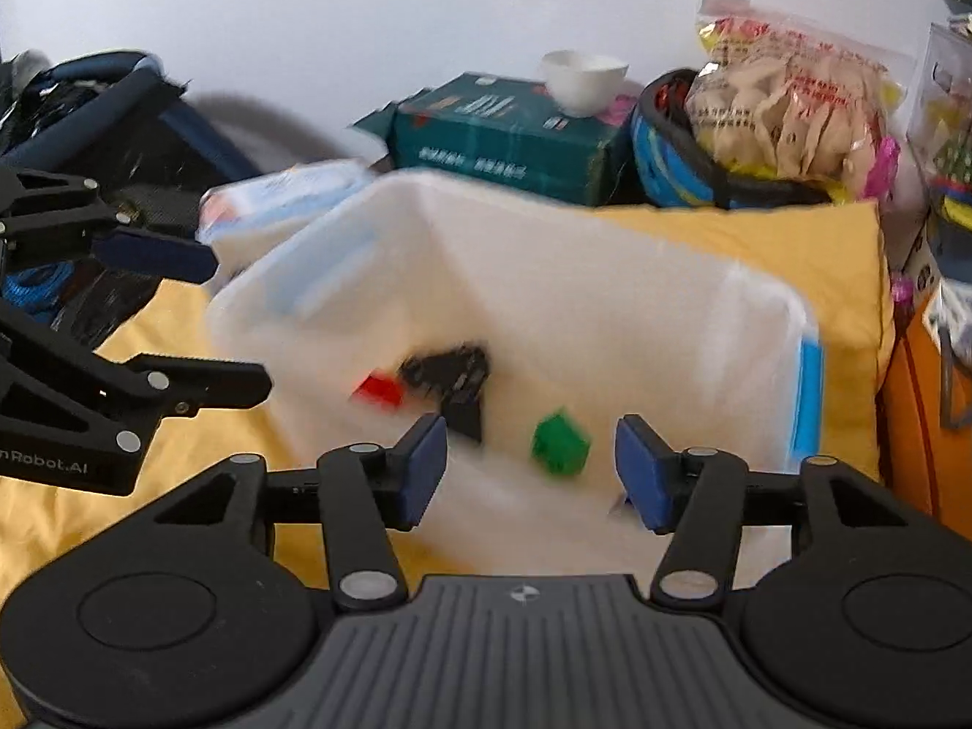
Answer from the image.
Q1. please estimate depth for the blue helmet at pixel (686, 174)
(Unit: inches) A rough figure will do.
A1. About 20 inches

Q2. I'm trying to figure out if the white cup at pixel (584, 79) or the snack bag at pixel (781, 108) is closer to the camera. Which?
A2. The snack bag

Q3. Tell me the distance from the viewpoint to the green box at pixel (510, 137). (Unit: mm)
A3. About 558 millimetres

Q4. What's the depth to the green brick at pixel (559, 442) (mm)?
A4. About 318 millimetres

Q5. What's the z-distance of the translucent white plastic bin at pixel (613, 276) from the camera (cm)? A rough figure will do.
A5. About 30 centimetres

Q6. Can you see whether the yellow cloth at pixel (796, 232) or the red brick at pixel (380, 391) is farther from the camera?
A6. The yellow cloth

